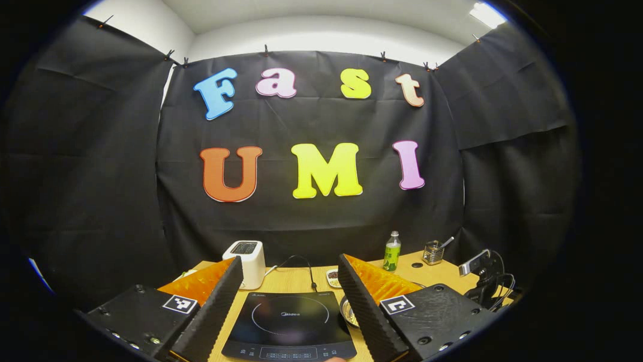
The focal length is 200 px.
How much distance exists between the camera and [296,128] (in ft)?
3.098

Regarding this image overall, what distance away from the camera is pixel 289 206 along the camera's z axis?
896 millimetres

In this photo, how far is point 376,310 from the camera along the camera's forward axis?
0.068 m

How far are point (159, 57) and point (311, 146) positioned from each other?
121.9 centimetres

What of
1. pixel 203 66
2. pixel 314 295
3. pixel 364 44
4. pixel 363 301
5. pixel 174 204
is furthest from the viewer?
pixel 364 44

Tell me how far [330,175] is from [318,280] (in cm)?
55.6

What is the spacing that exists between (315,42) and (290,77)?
0.509m

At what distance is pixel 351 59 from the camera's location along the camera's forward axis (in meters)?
1.043

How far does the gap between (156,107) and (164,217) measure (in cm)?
70.2

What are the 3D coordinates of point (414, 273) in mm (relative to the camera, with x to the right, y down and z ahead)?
(382, 410, 612)

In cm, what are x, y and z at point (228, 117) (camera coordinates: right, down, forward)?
(-48.7, -38.9, 88.5)

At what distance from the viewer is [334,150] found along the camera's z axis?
0.963 m

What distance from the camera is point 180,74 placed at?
820mm

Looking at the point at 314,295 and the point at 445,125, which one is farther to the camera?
the point at 445,125

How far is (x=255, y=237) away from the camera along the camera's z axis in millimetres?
842

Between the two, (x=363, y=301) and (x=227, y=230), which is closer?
(x=363, y=301)

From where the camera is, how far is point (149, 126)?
0.659m

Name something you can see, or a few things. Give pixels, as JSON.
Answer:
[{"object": "pot", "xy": [348, 311]}, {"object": "cooktop", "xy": [288, 327]}]
